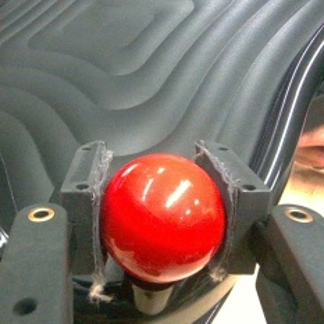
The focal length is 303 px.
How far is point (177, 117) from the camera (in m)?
0.170
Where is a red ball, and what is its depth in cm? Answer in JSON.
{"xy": [163, 216], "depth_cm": 7.3}
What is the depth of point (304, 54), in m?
0.171
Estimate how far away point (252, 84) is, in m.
0.173
